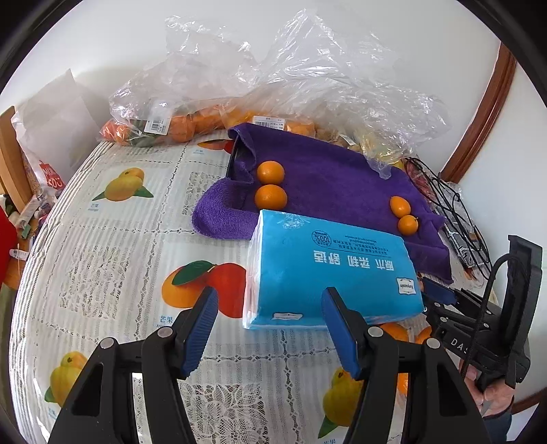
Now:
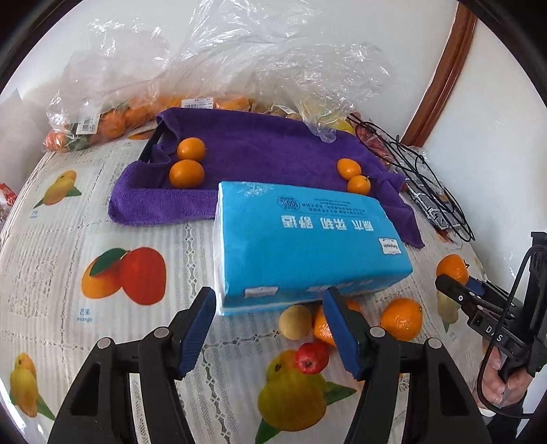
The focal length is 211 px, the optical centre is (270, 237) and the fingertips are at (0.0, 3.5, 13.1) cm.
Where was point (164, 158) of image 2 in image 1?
[247, 177]
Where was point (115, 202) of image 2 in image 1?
[201, 214]
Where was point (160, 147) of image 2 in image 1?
[243, 165]
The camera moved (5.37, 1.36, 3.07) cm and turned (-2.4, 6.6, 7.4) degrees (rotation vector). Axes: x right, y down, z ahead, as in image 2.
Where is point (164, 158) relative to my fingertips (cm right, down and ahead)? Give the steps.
Match in image 1: (247, 177)
Lens distortion: too large to triangulate
Depth: about 20.1 cm
Right of the camera: about -11.8 cm
Down from the camera: about -8.8 cm
From the fingertips = (right, down, depth) - fingertips = (-11.8, -8.8, 20.1) - (0.0, 3.5, 13.1) = (-11.8, -12.3, 7.0) cm
Would the fingertips close on that exact spot? no
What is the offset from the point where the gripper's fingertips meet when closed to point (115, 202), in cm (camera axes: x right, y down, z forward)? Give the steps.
Match in image 1: (201, 214)
Lens distortion: too large to triangulate
Depth: about 15.5 cm
Right of the camera: about -14.4 cm
Down from the camera: about -3.3 cm
From the fingertips = (right, down, depth) - fingertips = (-14.4, -3.3, 15.5) - (0.0, 3.5, 13.1) = (-14.4, -6.8, 2.4) cm
Would the fingertips close on that exact spot? no
